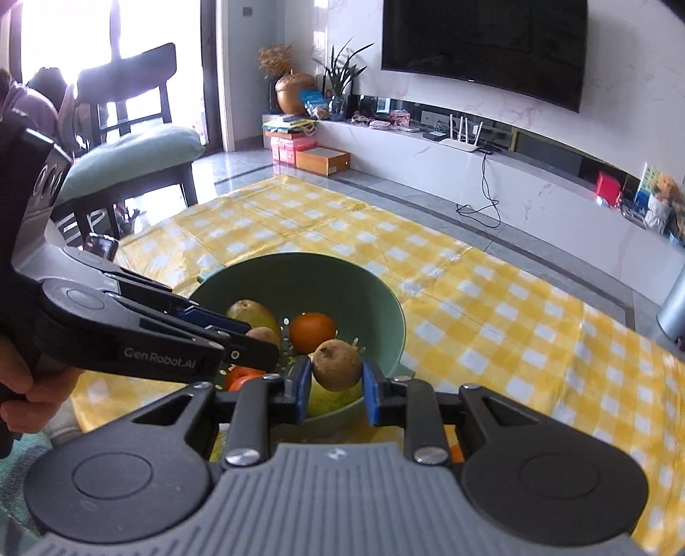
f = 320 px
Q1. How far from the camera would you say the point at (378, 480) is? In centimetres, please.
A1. Approximately 4.7 cm.

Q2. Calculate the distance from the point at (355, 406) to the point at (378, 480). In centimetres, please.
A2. Approximately 15.9 cm.

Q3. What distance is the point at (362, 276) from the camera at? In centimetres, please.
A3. Approximately 31.3 cm.

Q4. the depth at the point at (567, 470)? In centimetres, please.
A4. Approximately 4.2 cm.

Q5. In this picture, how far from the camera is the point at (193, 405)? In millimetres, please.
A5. Approximately 77 mm.

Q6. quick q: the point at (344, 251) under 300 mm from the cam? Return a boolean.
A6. False

